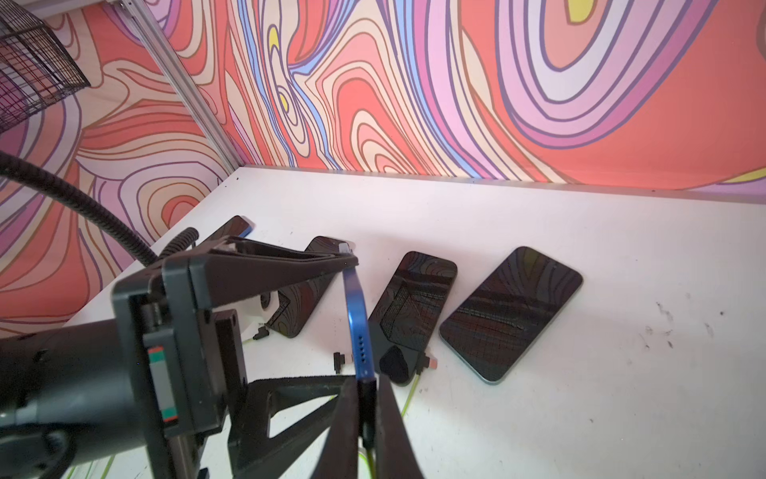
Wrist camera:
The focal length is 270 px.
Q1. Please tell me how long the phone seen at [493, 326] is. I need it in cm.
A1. Based on the photo, the length of the phone seen at [493, 326] is estimated at 14.9 centimetres.

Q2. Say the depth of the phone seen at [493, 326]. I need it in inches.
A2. Looking through the camera, the phone seen at [493, 326] is about 10.8 inches away.

